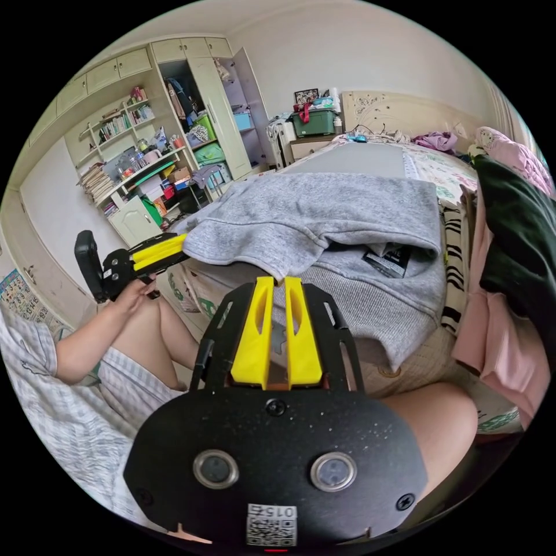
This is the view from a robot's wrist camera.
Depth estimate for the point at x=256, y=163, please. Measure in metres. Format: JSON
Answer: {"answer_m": 2.610}
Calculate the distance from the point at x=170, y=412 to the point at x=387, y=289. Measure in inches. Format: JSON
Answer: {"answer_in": 7.7}
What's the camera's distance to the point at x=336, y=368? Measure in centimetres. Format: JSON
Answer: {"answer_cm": 6.1}
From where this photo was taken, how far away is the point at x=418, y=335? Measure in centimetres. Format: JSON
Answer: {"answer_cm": 12.4}
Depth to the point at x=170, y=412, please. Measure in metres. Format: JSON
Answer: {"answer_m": 0.039}
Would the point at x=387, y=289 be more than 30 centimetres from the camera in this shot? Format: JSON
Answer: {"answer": false}
